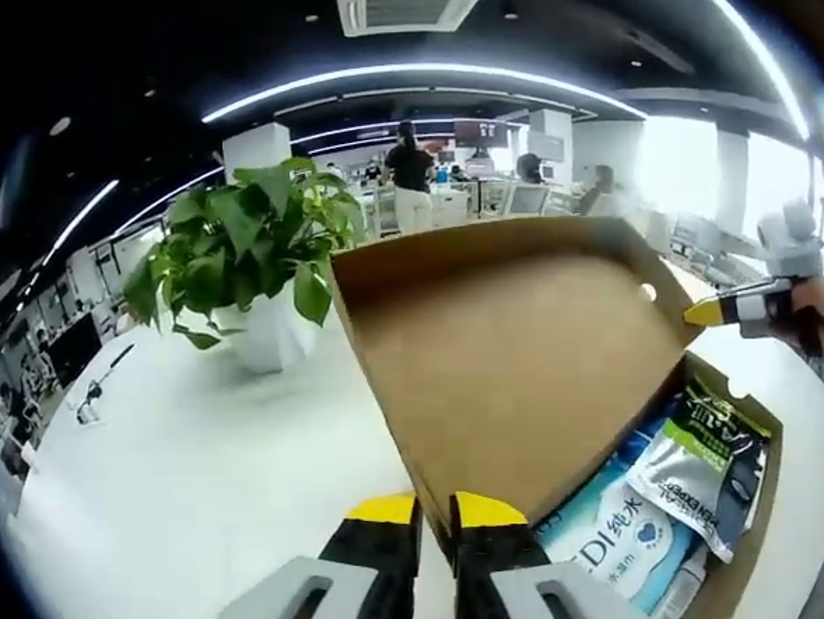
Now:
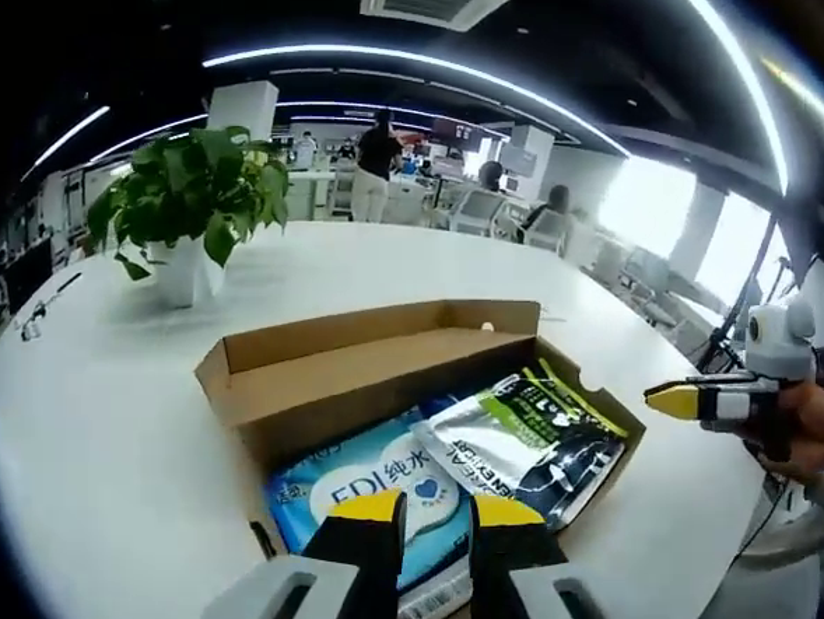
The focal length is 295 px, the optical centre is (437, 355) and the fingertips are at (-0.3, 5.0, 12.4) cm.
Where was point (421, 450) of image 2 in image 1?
[633, 496]
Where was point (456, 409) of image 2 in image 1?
[653, 448]
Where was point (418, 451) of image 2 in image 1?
[630, 498]
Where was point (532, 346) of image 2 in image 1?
[684, 364]
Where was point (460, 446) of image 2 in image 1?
[667, 484]
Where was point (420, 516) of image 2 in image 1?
[647, 557]
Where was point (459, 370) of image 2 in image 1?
[647, 405]
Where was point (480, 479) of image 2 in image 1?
[690, 511]
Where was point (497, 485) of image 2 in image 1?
[701, 512]
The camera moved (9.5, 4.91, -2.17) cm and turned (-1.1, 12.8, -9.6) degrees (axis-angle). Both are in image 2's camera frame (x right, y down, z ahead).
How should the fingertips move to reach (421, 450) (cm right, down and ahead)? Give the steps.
Same point in image 1: (633, 496)
Lens distortion: too large to triangulate
Estimated depth ≈ 21.0 cm
Right of the camera ≈ -1.2 cm
Down from the camera ≈ 7.0 cm
Offset = (right, down, depth) − fingertips = (-1.2, 7.0, 21.0) − (-0.3, 5.0, 12.4) = (-0.9, 2.0, 8.6) cm
If I closed now, would that point be between the fingertips? no
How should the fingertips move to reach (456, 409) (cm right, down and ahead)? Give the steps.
Same point in image 1: (653, 448)
Lens distortion: too large to triangulate
Estimated depth ≈ 23.0 cm
Right of the camera = (x − centre x) × depth / focal length = (456 − 437) × 23.0 / 295 = 1.5 cm
Down from the camera = (y − centre y) × depth / focal length = (409 − 355) × 23.0 / 295 = 4.2 cm
Offset = (right, down, depth) − fingertips = (1.5, 4.2, 23.0) − (-0.3, 5.0, 12.4) = (1.8, -0.8, 10.6) cm
If I closed now, would that point be between the fingertips? no
